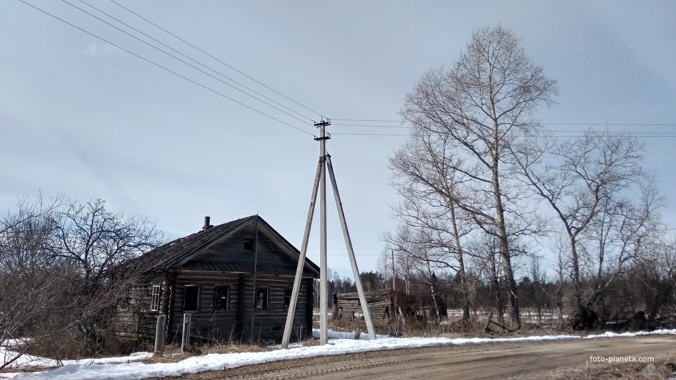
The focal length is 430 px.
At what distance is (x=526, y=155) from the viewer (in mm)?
23344

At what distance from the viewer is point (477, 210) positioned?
74.4 feet

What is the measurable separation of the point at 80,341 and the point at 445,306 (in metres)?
21.8

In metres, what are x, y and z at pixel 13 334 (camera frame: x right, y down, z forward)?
(-5.90, 2.63, 7.93)

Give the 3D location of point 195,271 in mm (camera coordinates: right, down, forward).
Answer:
(-5872, 3332, 17875)

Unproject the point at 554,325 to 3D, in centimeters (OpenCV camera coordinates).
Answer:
(1167, 734, 2347)

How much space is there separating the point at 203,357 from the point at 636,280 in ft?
91.6

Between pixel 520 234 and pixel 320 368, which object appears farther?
pixel 520 234

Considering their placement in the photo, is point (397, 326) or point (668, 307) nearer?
point (397, 326)

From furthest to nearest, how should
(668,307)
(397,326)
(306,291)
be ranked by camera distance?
(668,307) > (306,291) > (397,326)

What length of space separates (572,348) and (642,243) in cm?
1616

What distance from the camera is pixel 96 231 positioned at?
15883 mm

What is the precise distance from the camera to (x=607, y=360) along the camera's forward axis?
11547 millimetres

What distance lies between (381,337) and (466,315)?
7165mm

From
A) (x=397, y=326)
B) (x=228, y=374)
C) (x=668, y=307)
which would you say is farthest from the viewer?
(x=668, y=307)

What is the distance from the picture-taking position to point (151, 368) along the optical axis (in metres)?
8.58

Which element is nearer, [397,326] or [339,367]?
[339,367]

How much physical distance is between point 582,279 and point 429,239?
1034 cm

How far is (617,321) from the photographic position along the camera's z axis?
2567 cm

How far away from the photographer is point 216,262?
1905 centimetres

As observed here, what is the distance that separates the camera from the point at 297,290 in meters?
14.3

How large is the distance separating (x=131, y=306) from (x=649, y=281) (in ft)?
98.2

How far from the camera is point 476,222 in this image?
22.5 meters
